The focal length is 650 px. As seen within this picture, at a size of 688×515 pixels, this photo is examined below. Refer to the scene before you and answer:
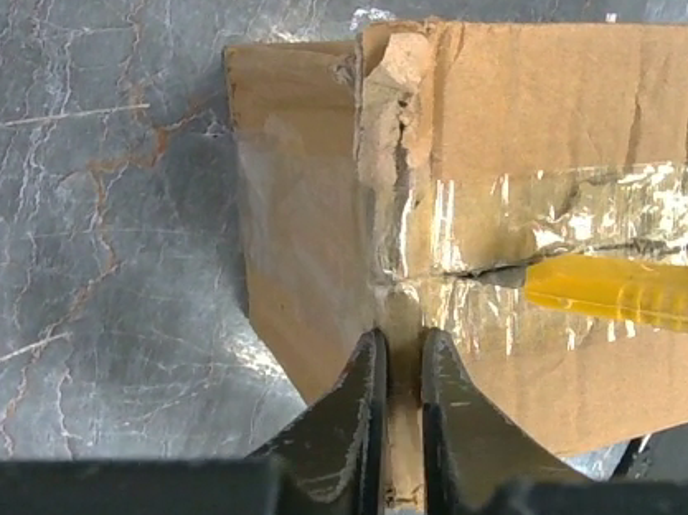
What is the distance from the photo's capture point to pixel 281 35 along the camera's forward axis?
25.4 centimetres

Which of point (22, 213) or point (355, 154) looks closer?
point (355, 154)

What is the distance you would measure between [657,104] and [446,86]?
5.5 cm

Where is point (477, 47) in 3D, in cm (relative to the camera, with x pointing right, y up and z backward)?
(2.8, 4.5, -13.5)

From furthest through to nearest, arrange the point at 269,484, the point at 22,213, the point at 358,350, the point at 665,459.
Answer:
the point at 665,459 > the point at 22,213 > the point at 358,350 > the point at 269,484

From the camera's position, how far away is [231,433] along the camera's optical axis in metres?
0.278

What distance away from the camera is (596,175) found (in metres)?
0.146

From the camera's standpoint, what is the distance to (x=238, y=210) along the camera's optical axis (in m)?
0.262

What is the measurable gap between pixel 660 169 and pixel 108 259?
19.4 cm

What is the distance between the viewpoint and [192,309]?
0.263 metres

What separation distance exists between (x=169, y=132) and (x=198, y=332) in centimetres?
7.9

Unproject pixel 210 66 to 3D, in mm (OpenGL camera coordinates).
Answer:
(-50, 71, -249)

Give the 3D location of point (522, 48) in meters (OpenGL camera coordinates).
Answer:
(0.039, 0.045, -0.137)

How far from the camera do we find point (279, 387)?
0.281 m

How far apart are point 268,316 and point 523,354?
11.8 cm

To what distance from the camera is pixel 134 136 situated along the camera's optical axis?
24.5 cm

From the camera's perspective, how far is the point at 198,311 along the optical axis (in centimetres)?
26.4

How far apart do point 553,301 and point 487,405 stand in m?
0.049

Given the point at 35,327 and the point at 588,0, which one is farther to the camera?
the point at 588,0

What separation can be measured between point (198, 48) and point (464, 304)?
0.157m

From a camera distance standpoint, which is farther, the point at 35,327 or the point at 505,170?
the point at 35,327

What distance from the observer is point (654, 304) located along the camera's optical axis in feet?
0.390

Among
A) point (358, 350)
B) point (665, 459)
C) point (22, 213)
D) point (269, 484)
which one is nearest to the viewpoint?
point (269, 484)
